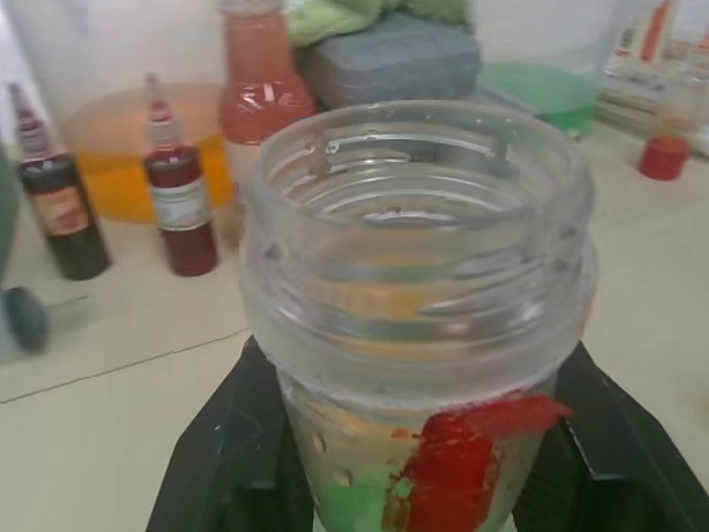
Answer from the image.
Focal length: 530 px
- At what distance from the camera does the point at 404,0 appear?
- 42 cm or so.
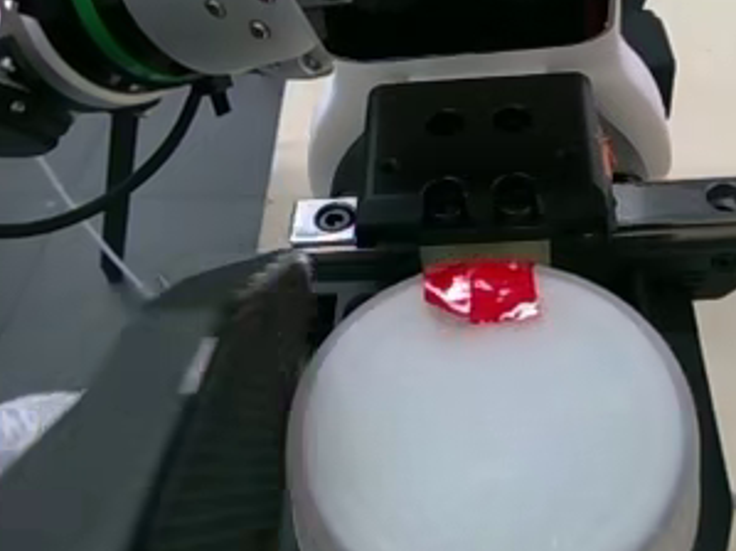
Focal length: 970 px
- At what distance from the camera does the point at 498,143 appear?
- 14 cm or so.
